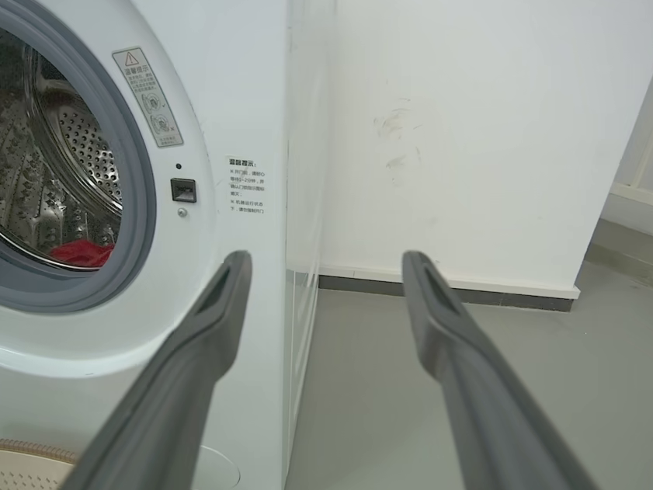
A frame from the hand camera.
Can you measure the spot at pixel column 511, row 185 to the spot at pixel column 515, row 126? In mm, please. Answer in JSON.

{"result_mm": 136}

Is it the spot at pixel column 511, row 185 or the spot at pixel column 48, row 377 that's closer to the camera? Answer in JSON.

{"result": "spot at pixel column 48, row 377"}

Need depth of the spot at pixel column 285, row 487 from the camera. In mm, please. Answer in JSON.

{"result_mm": 587}

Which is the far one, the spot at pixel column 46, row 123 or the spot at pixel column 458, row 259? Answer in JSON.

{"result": "spot at pixel column 458, row 259"}

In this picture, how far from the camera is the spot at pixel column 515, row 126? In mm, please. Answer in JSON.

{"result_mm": 852}

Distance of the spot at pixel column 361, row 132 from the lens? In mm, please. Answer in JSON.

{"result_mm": 895}

